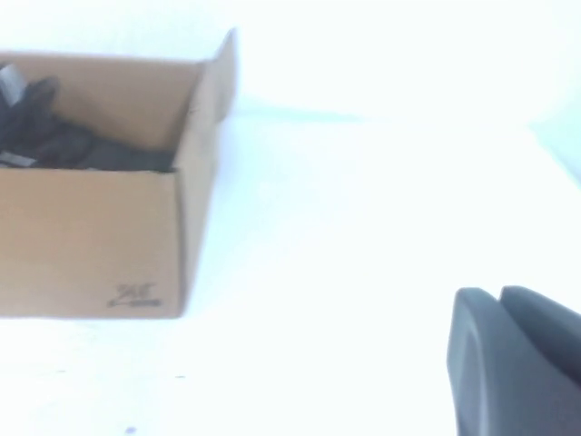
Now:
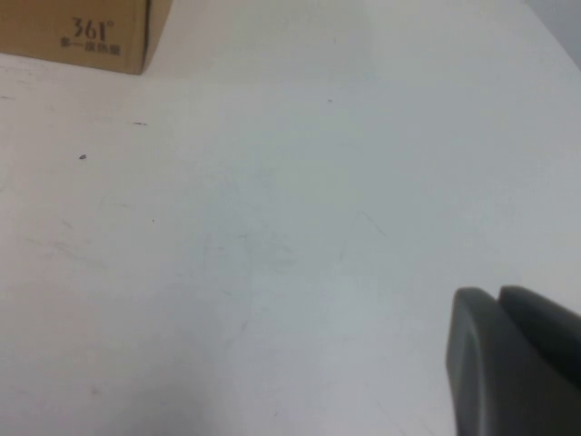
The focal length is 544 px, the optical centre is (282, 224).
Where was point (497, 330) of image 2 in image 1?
on the gripper
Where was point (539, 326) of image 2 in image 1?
on the gripper
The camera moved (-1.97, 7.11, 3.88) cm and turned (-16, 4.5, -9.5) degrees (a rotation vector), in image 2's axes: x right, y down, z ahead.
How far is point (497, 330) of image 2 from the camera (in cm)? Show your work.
Match in image 1: it moves with the camera, so can't triangulate
Depth by eye ≈ 8.8 cm
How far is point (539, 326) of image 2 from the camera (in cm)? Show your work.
Match in image 1: it moves with the camera, so can't triangulate
Depth by eye ≈ 9.2 cm
